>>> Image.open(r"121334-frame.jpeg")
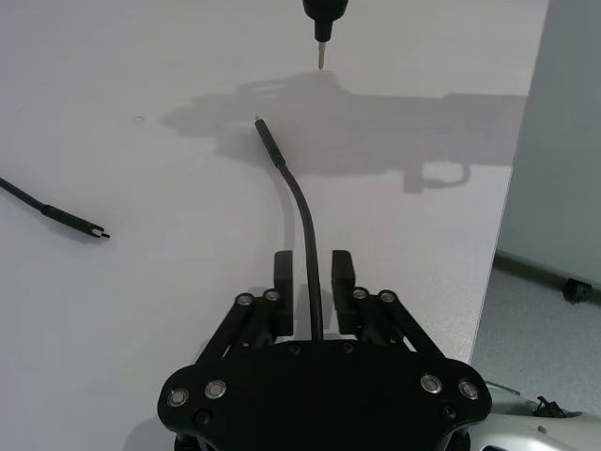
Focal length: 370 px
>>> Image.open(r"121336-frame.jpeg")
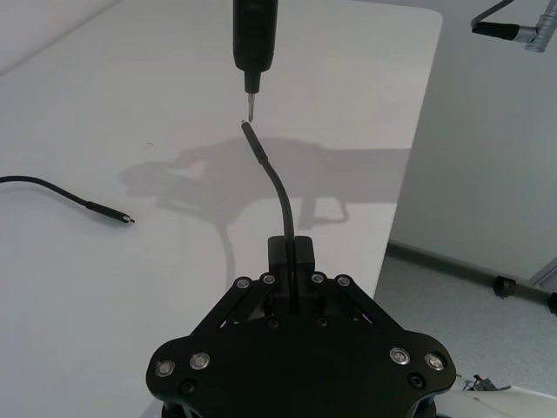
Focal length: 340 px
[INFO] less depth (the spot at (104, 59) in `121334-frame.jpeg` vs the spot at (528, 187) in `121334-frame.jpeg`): the spot at (104, 59) in `121334-frame.jpeg`
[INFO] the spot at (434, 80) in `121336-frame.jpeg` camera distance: 0.733 metres
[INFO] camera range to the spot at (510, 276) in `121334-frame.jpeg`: 1.058 metres
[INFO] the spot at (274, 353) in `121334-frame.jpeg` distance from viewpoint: 0.115 metres
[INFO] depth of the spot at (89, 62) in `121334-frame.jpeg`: 0.303 metres
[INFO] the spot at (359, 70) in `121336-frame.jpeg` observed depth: 0.405 metres
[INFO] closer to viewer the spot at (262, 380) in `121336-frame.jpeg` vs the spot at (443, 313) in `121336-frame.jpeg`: the spot at (262, 380) in `121336-frame.jpeg`
